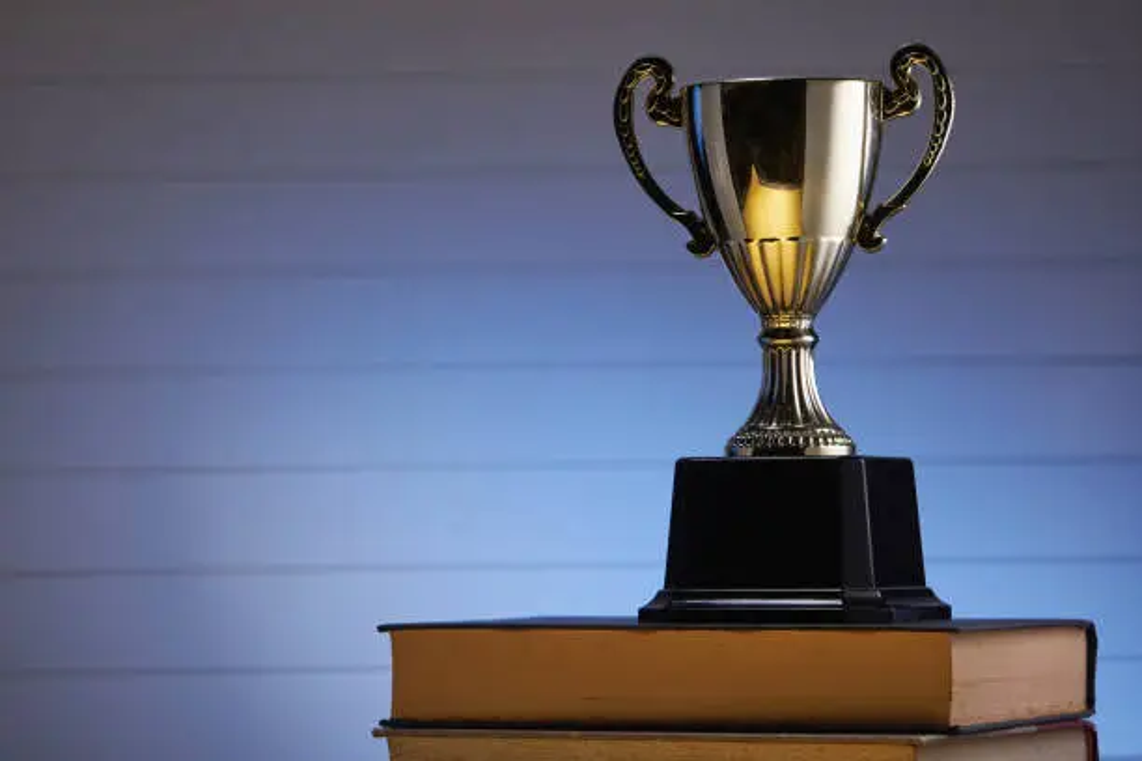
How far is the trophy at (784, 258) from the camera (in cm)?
159.9
